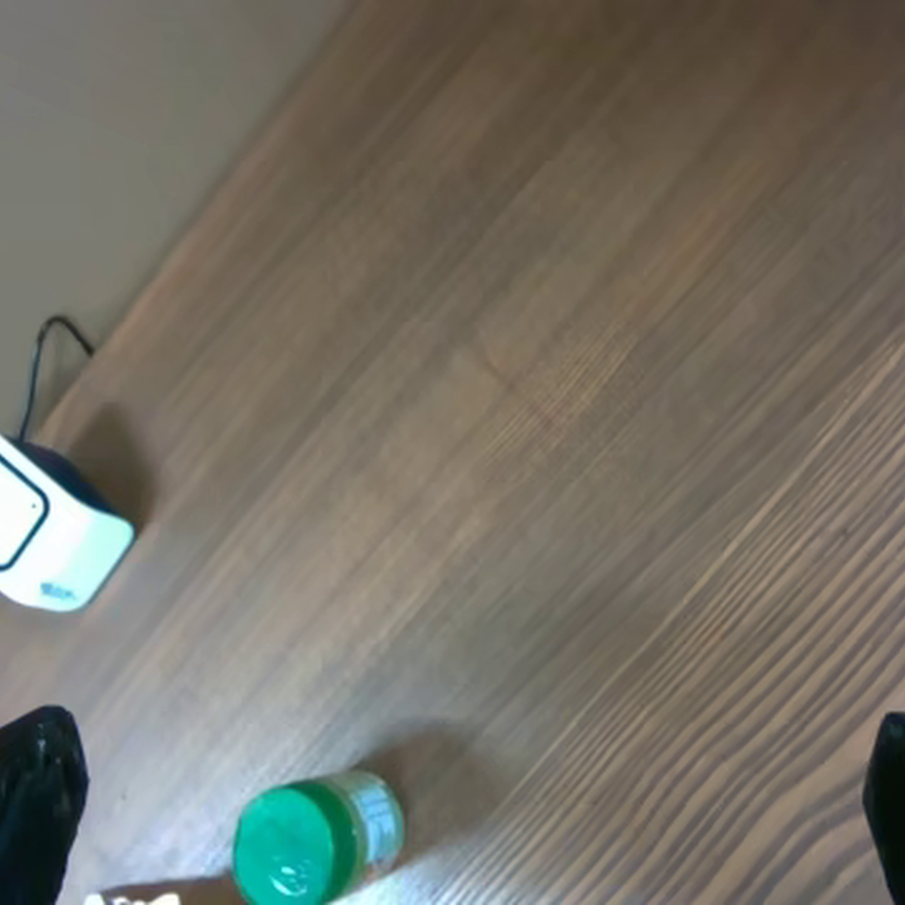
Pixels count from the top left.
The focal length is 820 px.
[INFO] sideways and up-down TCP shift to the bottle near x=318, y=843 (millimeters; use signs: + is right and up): [-83, -288]
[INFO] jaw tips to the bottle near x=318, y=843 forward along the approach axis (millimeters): 226
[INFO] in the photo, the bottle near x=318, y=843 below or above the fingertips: below
